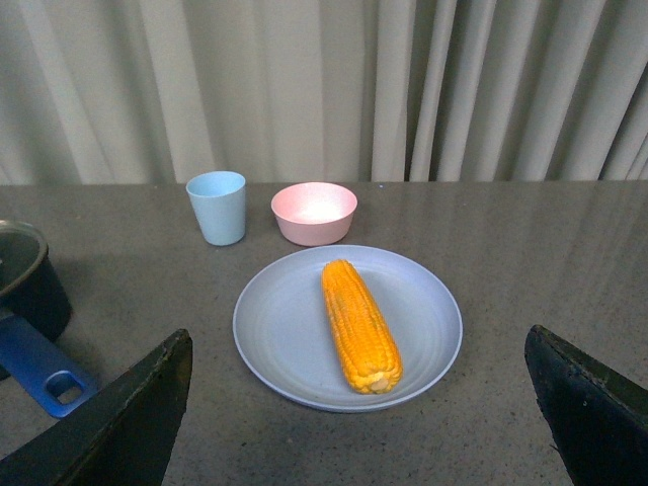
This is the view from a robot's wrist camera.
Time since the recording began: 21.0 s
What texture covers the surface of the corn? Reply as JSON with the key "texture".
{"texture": "rows of bumpy kernels"}
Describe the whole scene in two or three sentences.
An ear of corn lies on a round, pale plate on a grey-brown surface, with a light blue cup and a pink bowl-like cup behind it. A dark pot with a blue handle is partly visible at the left edge, and a pale curtain hangs in the background. Two dark gripper fingers reach in from the lower left and right.
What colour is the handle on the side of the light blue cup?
The light blue cup has no handle.
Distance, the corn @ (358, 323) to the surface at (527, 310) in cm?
Roughly 20.7 cm.
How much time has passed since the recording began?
21.0 s
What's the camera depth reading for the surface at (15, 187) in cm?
Somewhere near 69.1 cm.
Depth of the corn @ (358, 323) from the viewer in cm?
35.6 cm from the camera.
